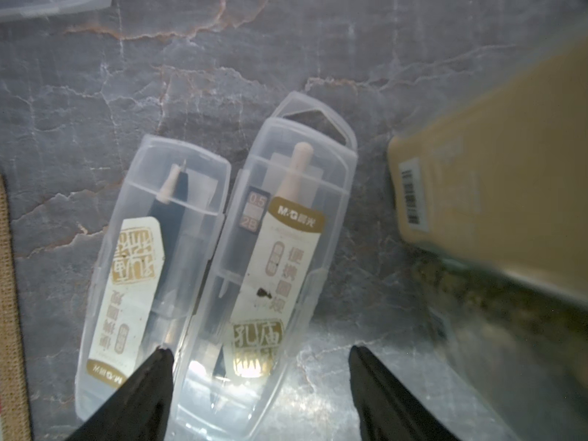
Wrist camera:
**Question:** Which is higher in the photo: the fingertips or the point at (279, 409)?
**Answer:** The fingertips

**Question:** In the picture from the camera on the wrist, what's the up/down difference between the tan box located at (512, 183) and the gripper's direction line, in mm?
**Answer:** Up: 72 millimetres

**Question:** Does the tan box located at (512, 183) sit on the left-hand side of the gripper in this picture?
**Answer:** Nope

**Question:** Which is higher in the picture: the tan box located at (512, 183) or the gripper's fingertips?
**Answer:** The tan box located at (512, 183)

